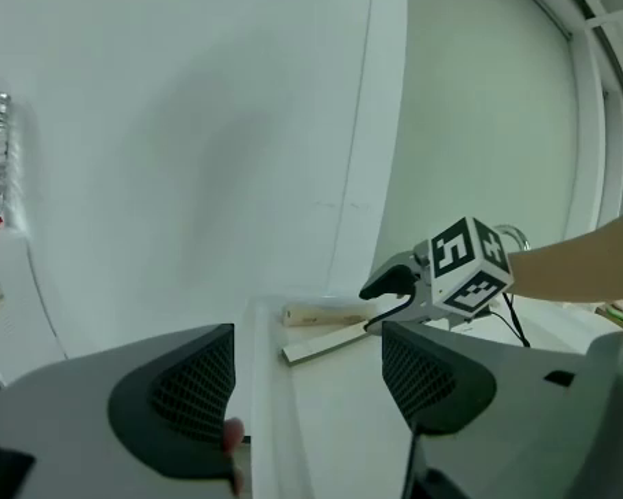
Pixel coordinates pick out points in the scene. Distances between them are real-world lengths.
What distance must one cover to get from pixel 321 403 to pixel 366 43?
2.102 feet

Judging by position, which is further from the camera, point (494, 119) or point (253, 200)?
point (494, 119)

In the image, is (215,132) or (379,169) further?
(379,169)

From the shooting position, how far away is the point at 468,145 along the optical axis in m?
0.535

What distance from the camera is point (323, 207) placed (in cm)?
40.1

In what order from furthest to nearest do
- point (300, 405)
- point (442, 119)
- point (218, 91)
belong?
1. point (442, 119)
2. point (218, 91)
3. point (300, 405)

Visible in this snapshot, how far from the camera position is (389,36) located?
0.284 meters

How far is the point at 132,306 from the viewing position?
0.441 meters

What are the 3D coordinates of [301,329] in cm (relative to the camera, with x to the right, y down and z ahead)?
(-1.9, 15.9, 40.4)

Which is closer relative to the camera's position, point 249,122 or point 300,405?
point 300,405

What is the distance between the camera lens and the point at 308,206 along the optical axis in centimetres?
39.8

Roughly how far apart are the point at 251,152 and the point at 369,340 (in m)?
0.434

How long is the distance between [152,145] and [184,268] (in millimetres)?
263

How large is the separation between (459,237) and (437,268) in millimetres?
39

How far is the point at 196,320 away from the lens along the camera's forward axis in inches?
18.29

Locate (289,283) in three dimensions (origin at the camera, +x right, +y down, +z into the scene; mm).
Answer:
(-47, 73, 449)

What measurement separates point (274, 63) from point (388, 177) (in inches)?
12.57

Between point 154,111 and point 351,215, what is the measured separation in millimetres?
458

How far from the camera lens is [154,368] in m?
0.048

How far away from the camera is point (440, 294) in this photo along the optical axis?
18.3cm

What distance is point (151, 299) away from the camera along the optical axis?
1.437 feet

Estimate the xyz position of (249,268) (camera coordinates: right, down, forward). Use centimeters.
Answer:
(-12.9, 4.0, 42.9)

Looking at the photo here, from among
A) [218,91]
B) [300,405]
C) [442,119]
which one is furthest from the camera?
[442,119]
